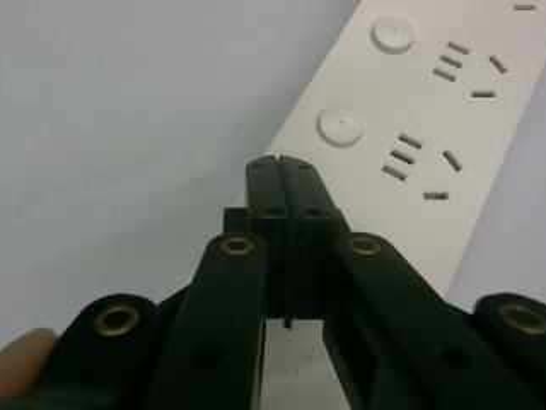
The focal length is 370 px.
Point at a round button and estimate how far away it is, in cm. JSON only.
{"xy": [342, 125], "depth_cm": 12.5}
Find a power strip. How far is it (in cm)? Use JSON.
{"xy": [420, 128], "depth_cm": 12.5}
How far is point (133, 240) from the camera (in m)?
0.15
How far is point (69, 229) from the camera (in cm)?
14.8
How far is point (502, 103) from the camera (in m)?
0.13
